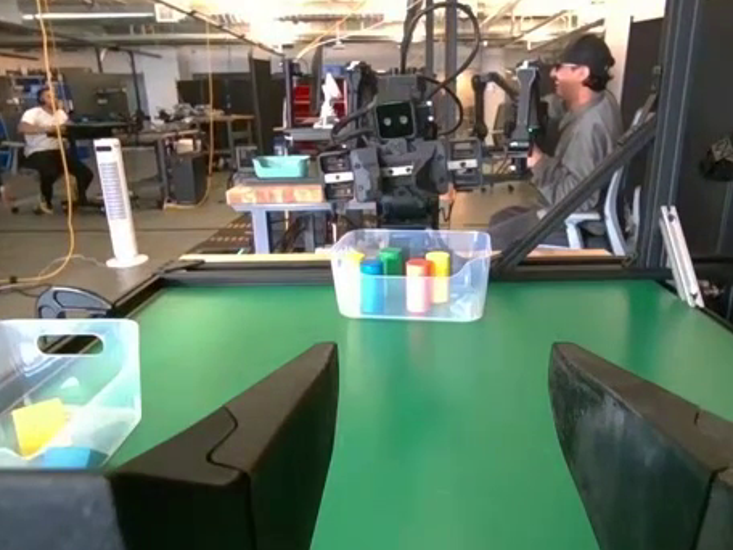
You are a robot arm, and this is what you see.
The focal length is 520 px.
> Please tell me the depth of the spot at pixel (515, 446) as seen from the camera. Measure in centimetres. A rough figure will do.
It's 38cm away.
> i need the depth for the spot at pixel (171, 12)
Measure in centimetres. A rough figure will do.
464cm.
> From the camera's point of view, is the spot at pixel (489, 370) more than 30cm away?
Yes.
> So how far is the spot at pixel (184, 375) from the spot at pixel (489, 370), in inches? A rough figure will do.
It comes to 12in.
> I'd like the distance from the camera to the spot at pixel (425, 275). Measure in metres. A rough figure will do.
The camera is 0.63m from the spot at pixel (425, 275).
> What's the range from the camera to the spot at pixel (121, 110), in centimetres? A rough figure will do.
471cm from the camera.
